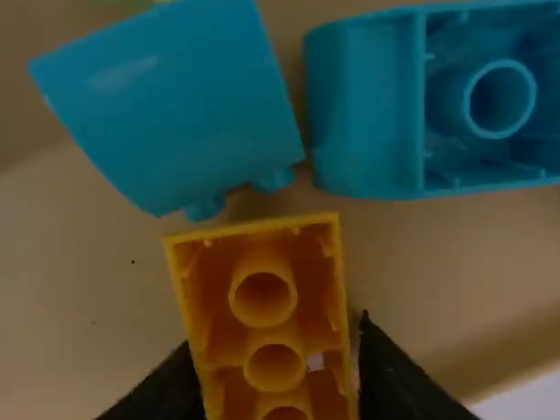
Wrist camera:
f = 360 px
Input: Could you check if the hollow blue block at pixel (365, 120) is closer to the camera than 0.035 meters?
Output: no
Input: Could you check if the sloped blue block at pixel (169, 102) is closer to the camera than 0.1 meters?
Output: yes
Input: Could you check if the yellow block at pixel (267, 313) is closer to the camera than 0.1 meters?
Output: yes
